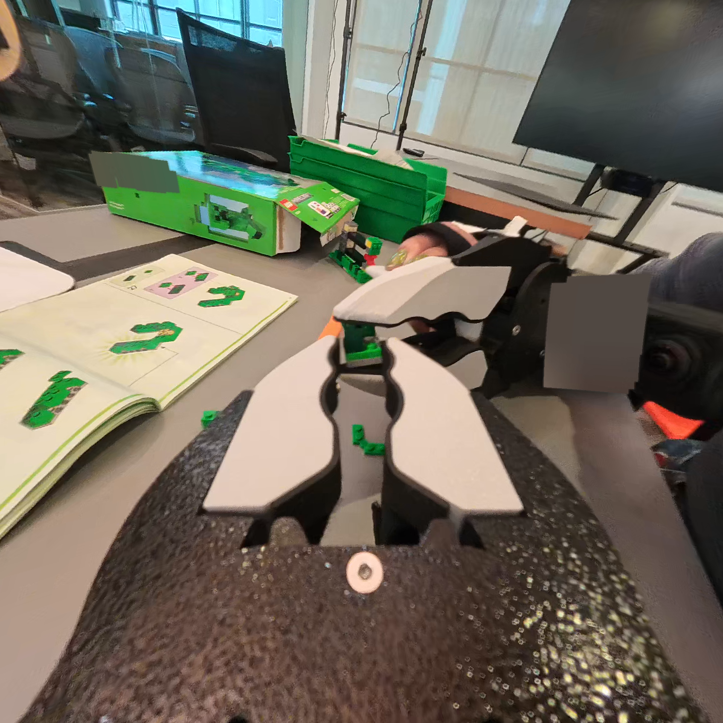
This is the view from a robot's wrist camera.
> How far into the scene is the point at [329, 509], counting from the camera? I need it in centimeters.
7.7 centimeters
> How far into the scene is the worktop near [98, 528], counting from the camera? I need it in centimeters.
15.2 centimeters
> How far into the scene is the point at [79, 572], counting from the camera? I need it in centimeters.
13.8 centimeters
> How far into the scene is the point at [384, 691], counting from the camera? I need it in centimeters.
3.8 centimeters
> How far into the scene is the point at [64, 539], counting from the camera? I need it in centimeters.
14.6 centimeters
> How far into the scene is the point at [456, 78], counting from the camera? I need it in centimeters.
323.4 centimeters
